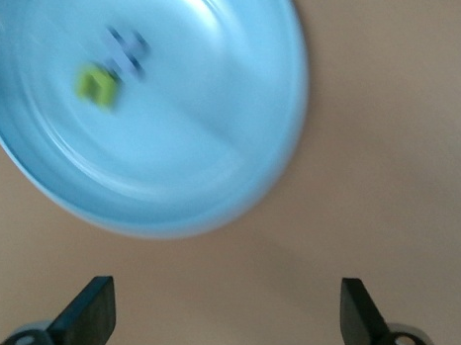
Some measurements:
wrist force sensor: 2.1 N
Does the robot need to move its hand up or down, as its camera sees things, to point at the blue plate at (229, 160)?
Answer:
up
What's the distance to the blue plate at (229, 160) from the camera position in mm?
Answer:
237
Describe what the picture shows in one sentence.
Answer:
A blue plate holding two small letter-shaped pieces, one purple and one yellow-green, sits on a tan surface with two dark gripper fingers at the bottom edge.
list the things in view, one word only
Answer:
plate, letters, gripper, table
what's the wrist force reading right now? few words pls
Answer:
2.1 N
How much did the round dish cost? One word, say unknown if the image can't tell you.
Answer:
Unknown
